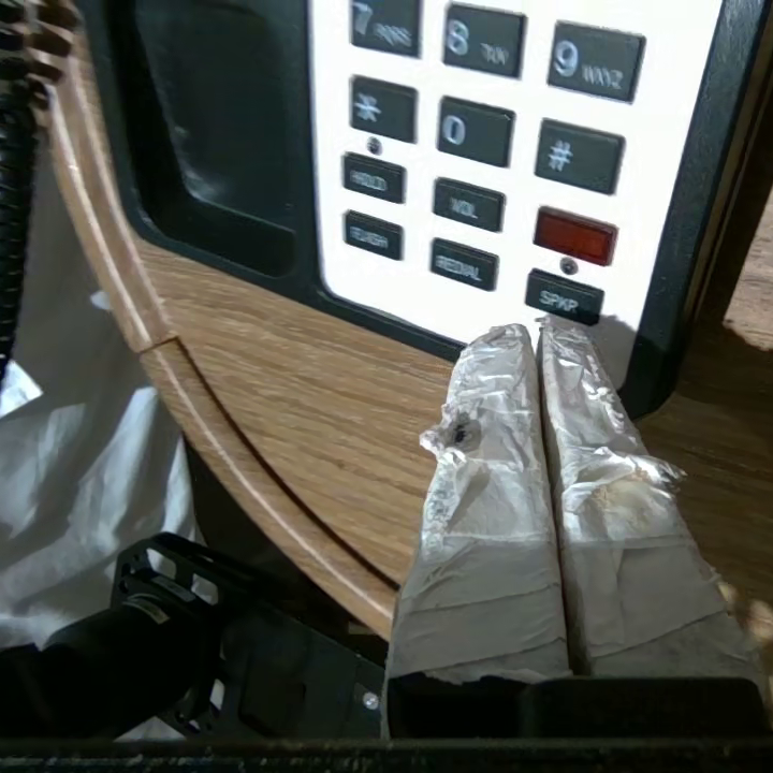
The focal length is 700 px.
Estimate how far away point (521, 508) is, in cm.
8.7
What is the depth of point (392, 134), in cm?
12.2
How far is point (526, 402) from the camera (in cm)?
10.3
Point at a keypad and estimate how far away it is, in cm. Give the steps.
Location: (482, 46)
Endpoints: (445, 34), (520, 46)
Span in pixels = √((520 - 445)² + (46 - 34)²) = 76 px
Physical span ≈ 1.2 cm
Depth = focal length × physical span / span in pixels = 700 × 1.2 / 76 = 11.1 cm
